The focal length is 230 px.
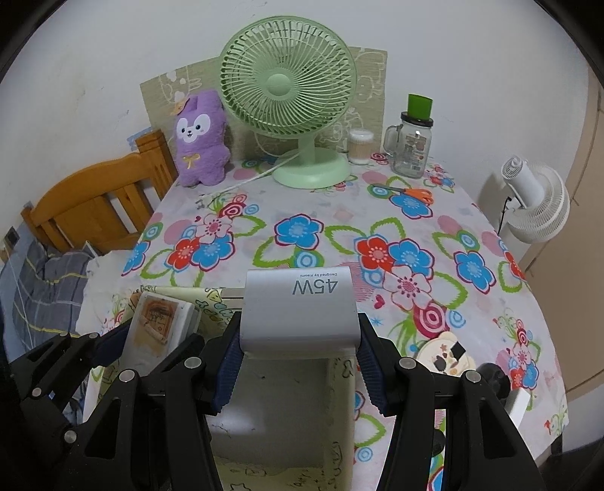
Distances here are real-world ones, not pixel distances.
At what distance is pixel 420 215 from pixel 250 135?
16.89 inches

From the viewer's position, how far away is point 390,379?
6.9cm

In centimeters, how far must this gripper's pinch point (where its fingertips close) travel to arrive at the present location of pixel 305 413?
12.3

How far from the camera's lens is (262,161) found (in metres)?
0.534

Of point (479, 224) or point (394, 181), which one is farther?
point (394, 181)

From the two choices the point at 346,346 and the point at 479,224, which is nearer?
the point at 346,346

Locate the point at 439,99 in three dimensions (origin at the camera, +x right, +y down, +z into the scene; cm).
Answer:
(36.5, -41.6, 42.1)

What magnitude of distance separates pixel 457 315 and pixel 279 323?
255 millimetres

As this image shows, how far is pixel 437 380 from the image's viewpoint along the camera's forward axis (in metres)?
0.067

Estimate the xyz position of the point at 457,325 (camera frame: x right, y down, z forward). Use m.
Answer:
(0.197, 0.083, 0.234)

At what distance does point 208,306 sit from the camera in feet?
0.614

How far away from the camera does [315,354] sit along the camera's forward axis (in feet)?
0.345

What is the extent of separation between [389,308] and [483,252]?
221 mm

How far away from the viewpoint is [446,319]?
24.2 cm

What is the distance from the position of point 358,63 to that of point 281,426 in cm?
65.1

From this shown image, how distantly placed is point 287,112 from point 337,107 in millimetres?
77

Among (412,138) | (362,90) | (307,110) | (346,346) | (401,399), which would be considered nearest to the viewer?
(401,399)

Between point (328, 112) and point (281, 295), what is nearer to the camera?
point (281, 295)

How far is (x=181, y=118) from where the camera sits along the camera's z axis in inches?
15.73

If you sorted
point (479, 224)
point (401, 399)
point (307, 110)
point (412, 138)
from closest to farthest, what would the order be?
point (401, 399) < point (307, 110) < point (479, 224) < point (412, 138)

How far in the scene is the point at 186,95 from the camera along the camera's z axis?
1.319ft

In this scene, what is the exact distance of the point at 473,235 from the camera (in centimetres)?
33.3

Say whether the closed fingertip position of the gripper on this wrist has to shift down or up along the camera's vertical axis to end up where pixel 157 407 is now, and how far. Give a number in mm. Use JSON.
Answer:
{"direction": "down", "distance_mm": 20}

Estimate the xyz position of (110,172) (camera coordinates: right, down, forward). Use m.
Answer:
(-0.550, -0.249, 0.472)

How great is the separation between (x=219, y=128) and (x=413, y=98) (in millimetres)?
406

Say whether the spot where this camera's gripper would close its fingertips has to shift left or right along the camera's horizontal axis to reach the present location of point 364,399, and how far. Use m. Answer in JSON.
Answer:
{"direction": "right", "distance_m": 0.064}

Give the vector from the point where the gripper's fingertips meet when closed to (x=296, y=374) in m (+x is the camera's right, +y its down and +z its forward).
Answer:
(-0.005, 0.079, 0.083)
